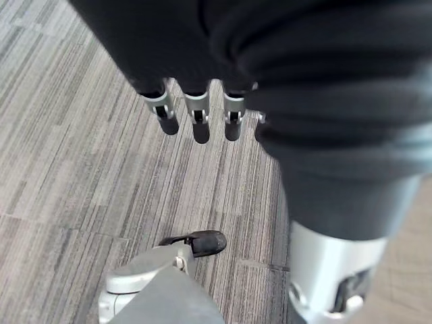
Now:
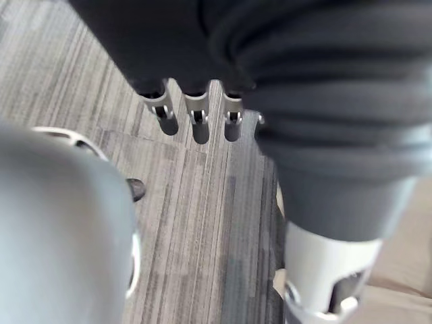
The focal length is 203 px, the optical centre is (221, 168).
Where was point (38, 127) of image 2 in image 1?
hidden
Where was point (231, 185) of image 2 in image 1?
hidden
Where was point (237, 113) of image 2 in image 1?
on the gripper
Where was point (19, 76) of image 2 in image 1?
hidden
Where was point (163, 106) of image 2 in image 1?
on the gripper
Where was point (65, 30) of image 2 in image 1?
hidden
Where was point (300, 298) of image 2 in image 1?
on the gripper
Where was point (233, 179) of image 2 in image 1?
hidden
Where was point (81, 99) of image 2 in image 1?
hidden
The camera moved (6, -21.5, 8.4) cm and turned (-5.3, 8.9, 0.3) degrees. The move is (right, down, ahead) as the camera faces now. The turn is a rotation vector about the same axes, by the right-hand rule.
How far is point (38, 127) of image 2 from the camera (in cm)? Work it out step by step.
Same point in image 1: hidden, so can't triangulate
Estimated depth ≈ 45.2 cm
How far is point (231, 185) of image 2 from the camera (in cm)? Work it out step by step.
Same point in image 1: hidden, so can't triangulate
Estimated depth ≈ 61.2 cm
